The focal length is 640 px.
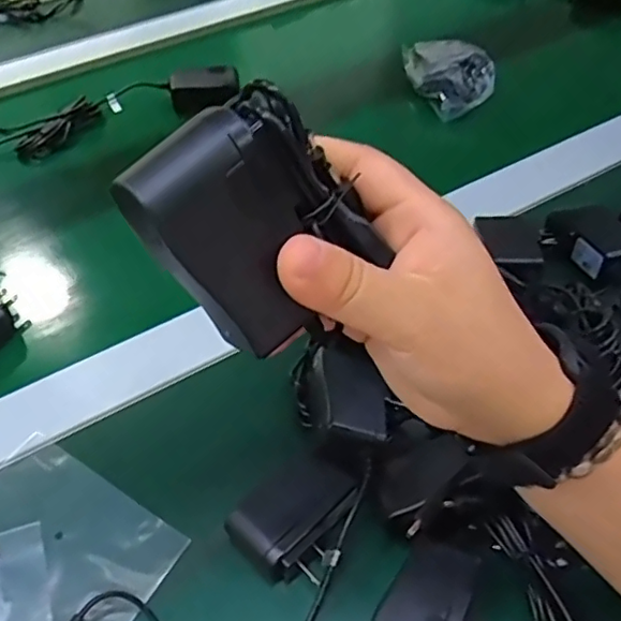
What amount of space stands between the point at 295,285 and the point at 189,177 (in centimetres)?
4.6

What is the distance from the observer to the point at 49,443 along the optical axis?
39.7cm

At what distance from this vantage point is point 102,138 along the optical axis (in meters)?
0.676

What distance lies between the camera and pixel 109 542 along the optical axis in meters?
0.363

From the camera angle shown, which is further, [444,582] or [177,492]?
[177,492]

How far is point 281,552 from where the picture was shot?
336 mm

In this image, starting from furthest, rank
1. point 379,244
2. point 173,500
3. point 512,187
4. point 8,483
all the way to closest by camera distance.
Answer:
point 512,187 > point 173,500 > point 8,483 > point 379,244

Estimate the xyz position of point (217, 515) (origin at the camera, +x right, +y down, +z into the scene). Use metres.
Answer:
(-0.068, 0.149, 0.455)

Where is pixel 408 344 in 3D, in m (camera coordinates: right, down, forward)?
(0.031, 0.011, 0.206)

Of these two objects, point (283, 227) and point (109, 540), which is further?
point (109, 540)

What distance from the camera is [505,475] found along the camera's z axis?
0.245m

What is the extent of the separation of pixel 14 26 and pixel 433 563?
31.11 inches

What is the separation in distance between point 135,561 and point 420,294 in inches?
9.79

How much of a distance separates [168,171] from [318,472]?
0.239 metres

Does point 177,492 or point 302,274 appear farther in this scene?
point 177,492

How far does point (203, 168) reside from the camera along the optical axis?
180 millimetres

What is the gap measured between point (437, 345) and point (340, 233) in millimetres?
49

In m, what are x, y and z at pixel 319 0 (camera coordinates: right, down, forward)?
(0.011, -0.443, 0.930)

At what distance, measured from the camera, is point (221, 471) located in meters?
0.461

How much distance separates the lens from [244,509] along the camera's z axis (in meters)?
0.354

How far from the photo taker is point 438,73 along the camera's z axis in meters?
0.671

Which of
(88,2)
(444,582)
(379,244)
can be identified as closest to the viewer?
(379,244)
